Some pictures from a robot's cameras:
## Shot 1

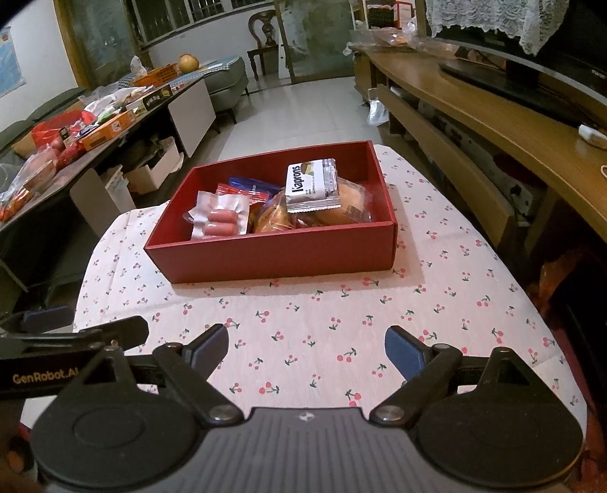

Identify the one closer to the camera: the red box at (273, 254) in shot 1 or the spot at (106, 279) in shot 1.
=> the red box at (273, 254) in shot 1
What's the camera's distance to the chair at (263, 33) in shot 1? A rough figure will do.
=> 264 centimetres
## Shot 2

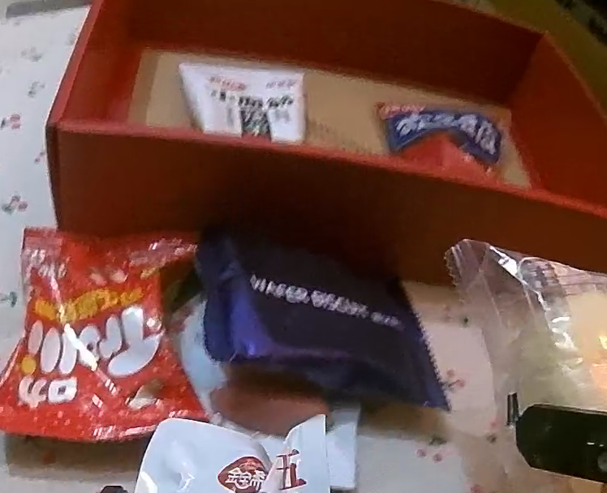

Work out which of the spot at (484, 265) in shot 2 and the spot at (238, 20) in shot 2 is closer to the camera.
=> the spot at (484, 265) in shot 2
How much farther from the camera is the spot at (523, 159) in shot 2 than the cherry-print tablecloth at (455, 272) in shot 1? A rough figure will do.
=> 10 centimetres
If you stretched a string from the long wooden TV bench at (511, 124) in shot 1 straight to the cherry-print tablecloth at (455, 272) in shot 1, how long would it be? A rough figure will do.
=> 23 centimetres
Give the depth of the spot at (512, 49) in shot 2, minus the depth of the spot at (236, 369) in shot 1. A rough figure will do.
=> 13 centimetres
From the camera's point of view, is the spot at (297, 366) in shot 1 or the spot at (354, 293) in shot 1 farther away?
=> the spot at (354, 293) in shot 1
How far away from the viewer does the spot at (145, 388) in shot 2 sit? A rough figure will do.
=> 20 centimetres
